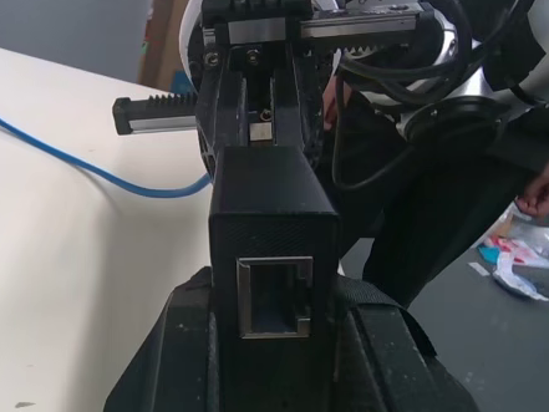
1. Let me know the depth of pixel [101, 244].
About 28.5 centimetres.
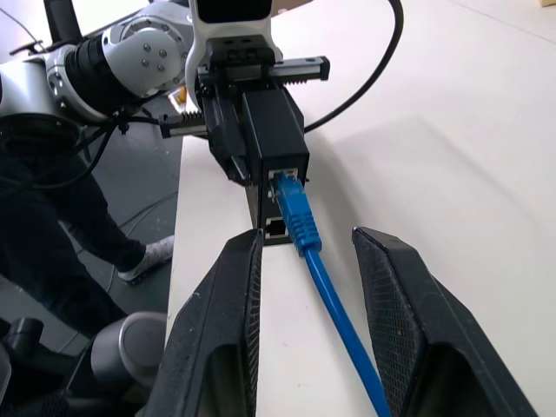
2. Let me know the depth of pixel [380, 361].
About 7.8 centimetres.
